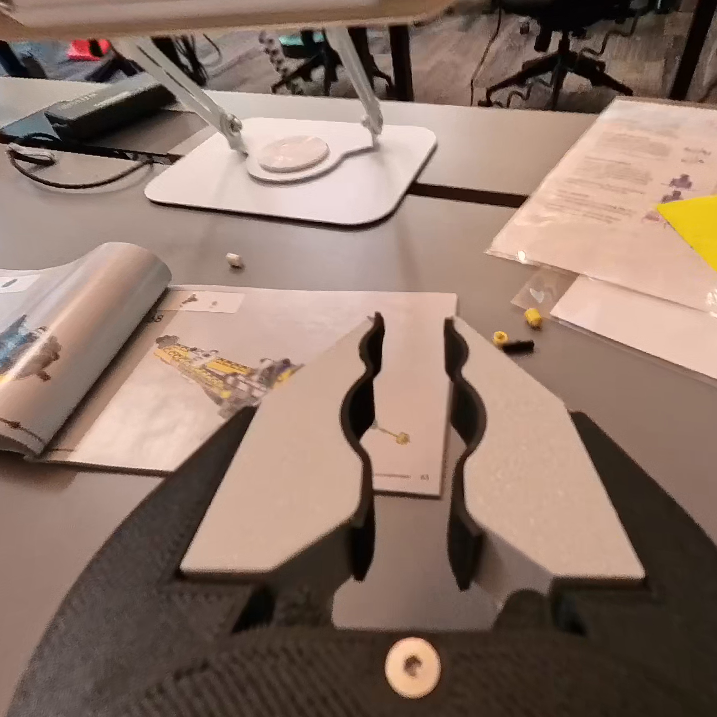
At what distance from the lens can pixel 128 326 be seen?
0.890ft

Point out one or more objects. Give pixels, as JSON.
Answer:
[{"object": "booklet", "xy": [287, 380]}]

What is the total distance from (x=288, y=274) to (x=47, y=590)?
0.654 feet

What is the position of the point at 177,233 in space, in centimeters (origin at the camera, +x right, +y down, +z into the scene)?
(-13.5, -9.5, 36.2)

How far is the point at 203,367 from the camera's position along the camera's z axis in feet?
0.84

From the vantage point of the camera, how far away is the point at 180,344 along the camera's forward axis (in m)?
0.27

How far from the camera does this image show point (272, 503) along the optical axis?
0.08 metres

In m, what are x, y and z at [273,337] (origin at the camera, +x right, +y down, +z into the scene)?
(-0.047, -0.011, 0.263)

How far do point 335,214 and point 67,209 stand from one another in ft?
0.79

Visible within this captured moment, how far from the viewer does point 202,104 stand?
0.40 m

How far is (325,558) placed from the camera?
6.9 cm

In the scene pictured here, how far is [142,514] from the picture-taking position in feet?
0.25

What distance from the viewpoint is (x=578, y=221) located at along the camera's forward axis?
29.0 cm

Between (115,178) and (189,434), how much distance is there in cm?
30.7

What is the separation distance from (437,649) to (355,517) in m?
0.02
